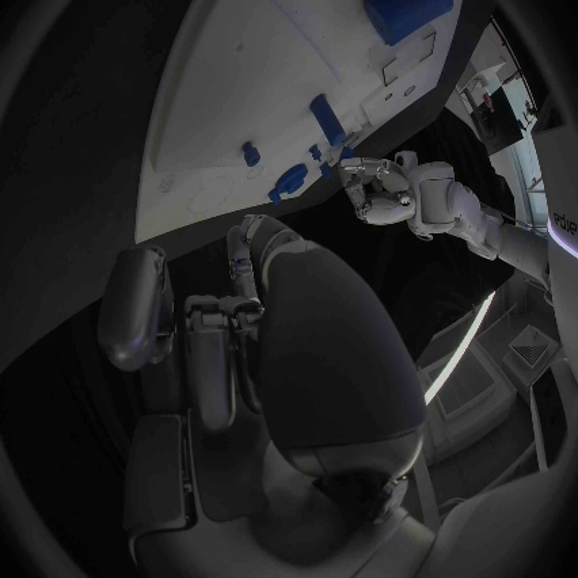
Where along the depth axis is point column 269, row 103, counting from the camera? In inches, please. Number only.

4.1

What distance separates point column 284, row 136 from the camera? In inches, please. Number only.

6.1

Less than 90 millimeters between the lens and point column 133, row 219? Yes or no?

No

